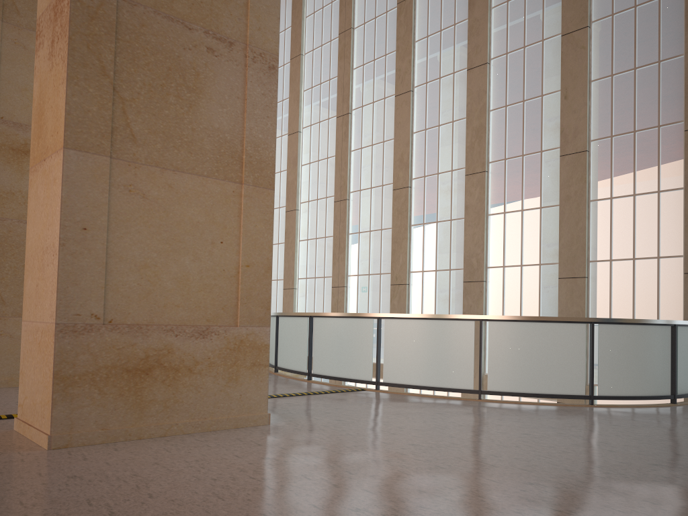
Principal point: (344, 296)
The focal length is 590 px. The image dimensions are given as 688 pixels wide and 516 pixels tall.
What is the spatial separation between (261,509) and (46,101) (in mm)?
5971

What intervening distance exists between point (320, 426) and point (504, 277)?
11.2m

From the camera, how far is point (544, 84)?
17.6 metres

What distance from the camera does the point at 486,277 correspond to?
1882 centimetres

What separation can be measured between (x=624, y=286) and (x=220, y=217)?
1164 cm

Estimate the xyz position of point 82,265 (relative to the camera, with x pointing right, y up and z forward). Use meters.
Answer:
(-3.14, 0.37, 7.12)

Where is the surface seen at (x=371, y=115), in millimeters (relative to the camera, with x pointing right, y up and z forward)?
(1061, 7059, 23176)

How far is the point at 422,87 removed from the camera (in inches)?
837

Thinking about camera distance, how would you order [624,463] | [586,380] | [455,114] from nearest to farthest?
1. [624,463]
2. [586,380]
3. [455,114]

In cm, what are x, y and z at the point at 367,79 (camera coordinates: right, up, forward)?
(94, 856, 2342)

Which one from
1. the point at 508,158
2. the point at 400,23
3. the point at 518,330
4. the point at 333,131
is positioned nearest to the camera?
the point at 518,330

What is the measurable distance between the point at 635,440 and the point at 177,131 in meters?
7.64

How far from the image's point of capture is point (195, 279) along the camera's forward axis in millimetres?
8143

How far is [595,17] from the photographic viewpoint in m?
16.5

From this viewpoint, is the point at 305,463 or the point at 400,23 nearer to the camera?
the point at 305,463

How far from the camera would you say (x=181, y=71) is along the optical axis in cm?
805

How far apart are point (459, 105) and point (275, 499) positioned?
1749cm

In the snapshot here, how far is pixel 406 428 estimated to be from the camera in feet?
29.0

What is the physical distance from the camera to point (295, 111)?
2670 cm

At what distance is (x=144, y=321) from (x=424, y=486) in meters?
4.15

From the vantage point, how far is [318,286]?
82.4 feet

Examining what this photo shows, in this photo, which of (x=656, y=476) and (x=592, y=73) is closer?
(x=656, y=476)
